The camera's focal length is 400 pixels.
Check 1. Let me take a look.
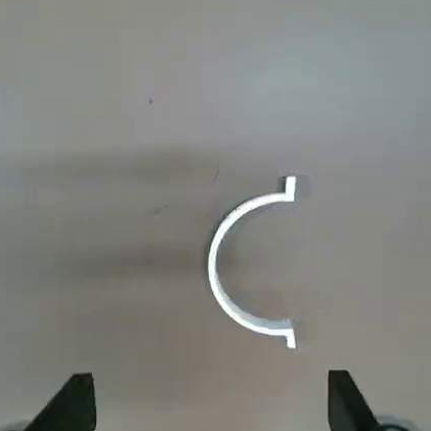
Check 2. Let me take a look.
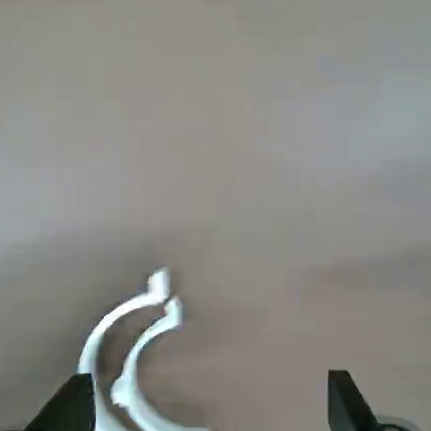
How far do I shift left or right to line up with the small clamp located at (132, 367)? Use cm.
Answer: Left by 9.4 centimetres.
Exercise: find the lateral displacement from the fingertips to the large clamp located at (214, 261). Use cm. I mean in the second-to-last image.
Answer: Left by 1.7 centimetres.
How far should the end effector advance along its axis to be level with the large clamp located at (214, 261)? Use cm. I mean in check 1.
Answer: 28.1 centimetres.
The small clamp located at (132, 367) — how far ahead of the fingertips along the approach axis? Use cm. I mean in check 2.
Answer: 22.0 centimetres.
